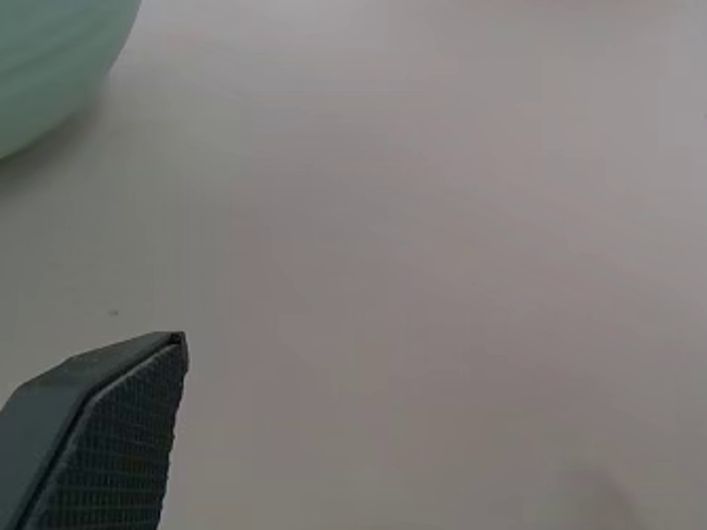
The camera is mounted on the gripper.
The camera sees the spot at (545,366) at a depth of 14.2cm.
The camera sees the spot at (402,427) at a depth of 13.2cm.
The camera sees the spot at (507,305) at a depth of 15.4cm.
